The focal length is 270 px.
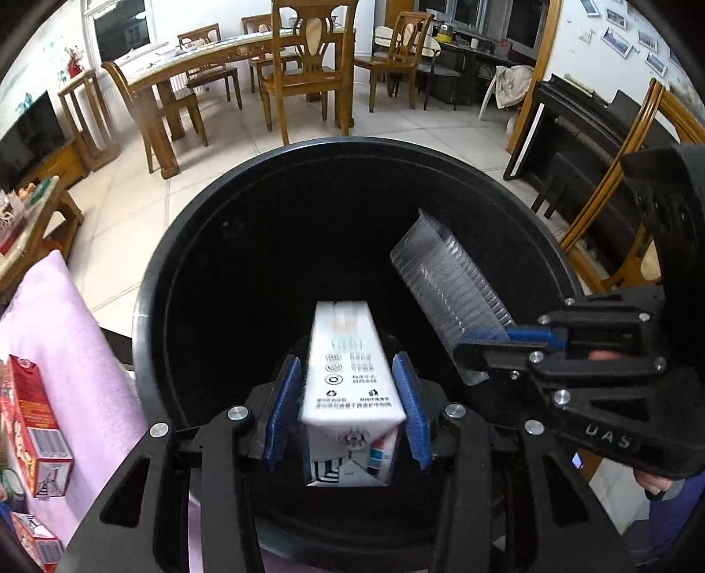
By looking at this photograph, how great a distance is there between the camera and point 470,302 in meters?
0.15

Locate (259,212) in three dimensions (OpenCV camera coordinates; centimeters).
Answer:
(-6.5, -6.2, 18.9)

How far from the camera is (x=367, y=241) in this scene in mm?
243

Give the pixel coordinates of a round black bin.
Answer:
(353, 146)

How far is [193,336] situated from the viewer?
14.3cm

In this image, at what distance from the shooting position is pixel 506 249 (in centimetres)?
19.0

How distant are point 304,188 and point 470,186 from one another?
135mm

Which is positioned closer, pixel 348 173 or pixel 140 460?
pixel 140 460

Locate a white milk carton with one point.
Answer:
(344, 335)

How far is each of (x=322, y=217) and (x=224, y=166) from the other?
1.58 m

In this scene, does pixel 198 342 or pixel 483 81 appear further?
pixel 483 81

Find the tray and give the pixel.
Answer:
(445, 282)

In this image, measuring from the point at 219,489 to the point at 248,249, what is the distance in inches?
6.81

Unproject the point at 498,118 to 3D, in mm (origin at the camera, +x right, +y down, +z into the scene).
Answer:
(1646, -1942, 2172)

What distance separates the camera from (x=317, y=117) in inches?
70.05

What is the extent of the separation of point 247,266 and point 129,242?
1.45 meters

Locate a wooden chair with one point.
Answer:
[601, 195]

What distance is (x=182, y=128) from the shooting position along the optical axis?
66.45 inches

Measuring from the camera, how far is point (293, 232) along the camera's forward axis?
0.706ft

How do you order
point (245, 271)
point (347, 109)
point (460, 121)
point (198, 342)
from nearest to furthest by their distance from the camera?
1. point (198, 342)
2. point (245, 271)
3. point (347, 109)
4. point (460, 121)

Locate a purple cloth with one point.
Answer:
(66, 335)

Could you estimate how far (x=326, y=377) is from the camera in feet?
0.33
